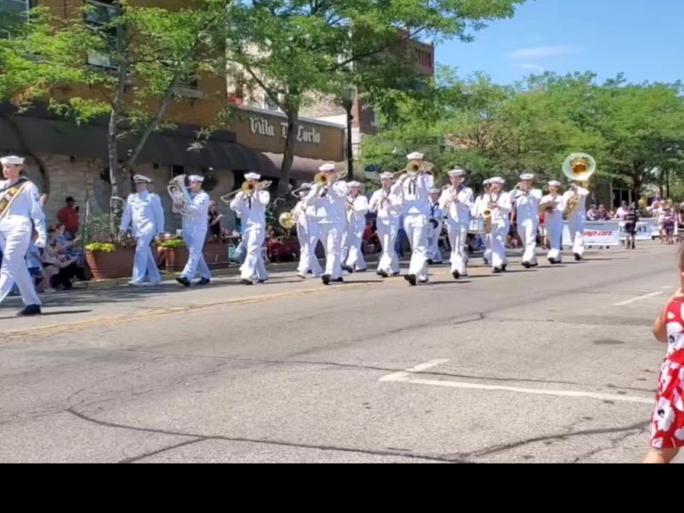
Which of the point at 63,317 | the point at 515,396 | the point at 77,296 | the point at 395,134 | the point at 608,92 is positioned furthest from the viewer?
the point at 608,92

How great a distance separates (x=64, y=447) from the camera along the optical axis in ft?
18.5

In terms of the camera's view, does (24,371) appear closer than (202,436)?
No

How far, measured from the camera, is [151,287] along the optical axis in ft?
57.0

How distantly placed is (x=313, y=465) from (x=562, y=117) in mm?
38907

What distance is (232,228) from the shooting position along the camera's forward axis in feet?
95.5

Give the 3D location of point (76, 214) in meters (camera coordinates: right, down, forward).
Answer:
(-5.61, -0.90, 20.59)

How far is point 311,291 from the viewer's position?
1523cm

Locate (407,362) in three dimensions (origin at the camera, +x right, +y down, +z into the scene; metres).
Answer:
(0.56, 0.90, 8.24)

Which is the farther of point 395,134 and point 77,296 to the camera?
point 395,134

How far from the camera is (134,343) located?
9637 millimetres

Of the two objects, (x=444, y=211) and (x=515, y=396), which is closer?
(x=515, y=396)

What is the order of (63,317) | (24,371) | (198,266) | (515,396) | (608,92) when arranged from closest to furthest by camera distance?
(515,396) < (24,371) < (63,317) < (198,266) < (608,92)

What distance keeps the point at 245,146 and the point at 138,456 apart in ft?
79.9

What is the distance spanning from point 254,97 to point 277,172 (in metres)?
2.92

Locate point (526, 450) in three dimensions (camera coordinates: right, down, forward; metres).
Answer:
(1.04, 1.09, 5.44)

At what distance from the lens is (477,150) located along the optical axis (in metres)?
37.7

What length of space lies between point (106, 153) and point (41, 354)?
1505 cm

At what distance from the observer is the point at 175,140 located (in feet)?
85.9

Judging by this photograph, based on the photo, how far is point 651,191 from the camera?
6428 cm

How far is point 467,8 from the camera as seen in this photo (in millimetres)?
25101

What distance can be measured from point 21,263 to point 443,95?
16897mm

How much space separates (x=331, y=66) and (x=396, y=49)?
233cm
